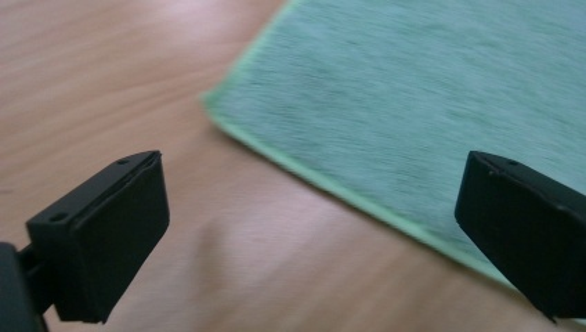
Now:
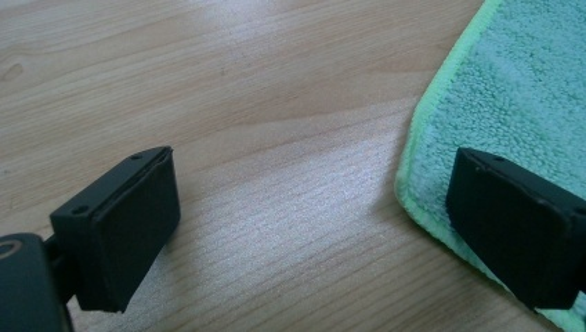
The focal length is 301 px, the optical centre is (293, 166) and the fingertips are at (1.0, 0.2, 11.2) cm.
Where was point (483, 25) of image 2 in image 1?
[297, 2]
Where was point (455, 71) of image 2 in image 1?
[270, 34]
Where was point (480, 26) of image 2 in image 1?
[295, 4]
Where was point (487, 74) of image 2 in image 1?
[292, 33]
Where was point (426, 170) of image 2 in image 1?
[238, 100]
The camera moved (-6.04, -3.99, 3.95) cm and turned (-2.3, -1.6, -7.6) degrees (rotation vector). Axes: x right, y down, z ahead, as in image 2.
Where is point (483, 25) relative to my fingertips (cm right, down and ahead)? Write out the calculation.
Match in image 1: (297, 2)
Lens distortion: small
Corrected for the turn = (297, 2) rotated by (2.3, 1.6, 7.6) degrees = (329, -12)
Parallax in x = 329 - 483 = -154 px
Pixels from centre = 329 - 293 = 36 px
Depth = (focal length * move right - pixels from centre * move ahead) / parallax = (301 * (-6.04) - 36 * 3.95) / (-154) = (-1818.04 - 142.2) / (-154) = -1960.24 / (-154) = 12.7 cm
Right of the camera = (x - centre x) * depth / focal length = (483 - 293) * 12.7 / 301 = 8.0 cm
Down from the camera = (y - centre y) * depth / focal length = (25 - 166) * 12.7 / 301 = -5.9 cm
From the fingertips = (right, down, depth) - fingertips = (8.0, -5.9, 12.7) - (1.0, 0.2, 11.2) = (7.0, -6.1, 1.5) cm
If I closed now, would that point be between the fingertips? no
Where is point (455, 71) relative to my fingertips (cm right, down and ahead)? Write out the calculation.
Match in image 1: (270, 34)
Lens distortion: small
Corrected for the turn = (270, 34) rotated by (2.3, 1.6, 7.6) degrees = (297, 18)
Parallax in x = 297 - 455 = -158 px
Pixels from centre = 297 - 293 = 4 px
Depth = (focal length * move right - pixels from centre * move ahead) / parallax = (301 * (-6.04) - 4 * 3.95) / (-158) = (-1818.04 - 15.8) / (-158) = -1833.84 / (-158) = 11.6 cm
Right of the camera = (x - centre x) * depth / focal length = (455 - 293) * 11.6 / 301 = 6.2 cm
Down from the camera = (y - centre y) * depth / focal length = (71 - 166) * 11.6 / 301 = -3.7 cm
From the fingertips = (right, down, depth) - fingertips = (6.2, -3.7, 11.6) - (1.0, 0.2, 11.2) = (5.2, -3.9, 0.4) cm
If I closed now, would that point be between the fingertips? no
